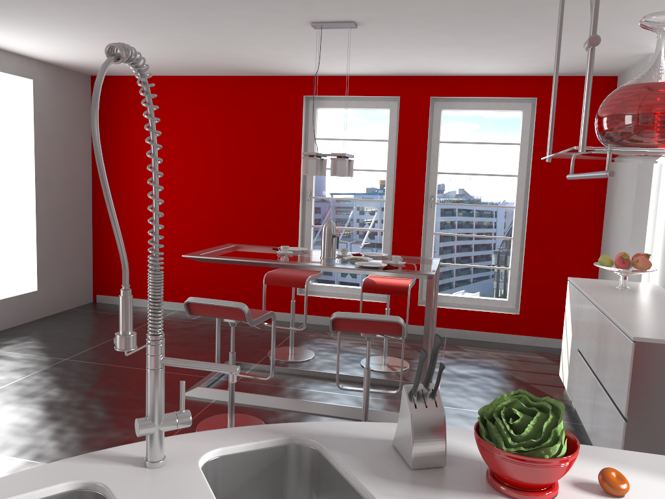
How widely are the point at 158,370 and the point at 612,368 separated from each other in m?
2.57

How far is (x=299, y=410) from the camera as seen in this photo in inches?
152

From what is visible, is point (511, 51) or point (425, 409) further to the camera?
point (511, 51)

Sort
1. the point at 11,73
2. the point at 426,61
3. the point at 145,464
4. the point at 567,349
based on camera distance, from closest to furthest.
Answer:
the point at 145,464
the point at 567,349
the point at 426,61
the point at 11,73

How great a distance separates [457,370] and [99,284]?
4.28 meters

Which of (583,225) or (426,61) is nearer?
(426,61)

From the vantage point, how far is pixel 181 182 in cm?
638

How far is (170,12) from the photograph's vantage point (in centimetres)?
378

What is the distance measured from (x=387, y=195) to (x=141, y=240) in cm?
284

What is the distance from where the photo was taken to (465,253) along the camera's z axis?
232 inches

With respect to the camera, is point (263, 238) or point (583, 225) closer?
point (583, 225)

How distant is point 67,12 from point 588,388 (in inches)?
164

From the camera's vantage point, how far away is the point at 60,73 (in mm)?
6016

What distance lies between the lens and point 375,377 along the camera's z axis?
4.44 meters

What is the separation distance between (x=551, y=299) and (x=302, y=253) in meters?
2.77

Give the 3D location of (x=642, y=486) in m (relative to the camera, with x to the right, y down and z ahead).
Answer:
(0.72, 0.55, 1.33)

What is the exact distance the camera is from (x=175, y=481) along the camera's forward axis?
1273 mm

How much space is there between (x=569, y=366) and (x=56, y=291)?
5.10 m

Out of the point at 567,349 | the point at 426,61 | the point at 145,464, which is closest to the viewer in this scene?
the point at 145,464

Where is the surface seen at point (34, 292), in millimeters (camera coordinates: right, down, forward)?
(-3034, 439, 5855)

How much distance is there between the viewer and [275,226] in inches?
244

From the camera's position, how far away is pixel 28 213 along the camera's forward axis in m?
5.82

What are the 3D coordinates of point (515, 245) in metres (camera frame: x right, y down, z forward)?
(1.83, -0.04, 5.75)
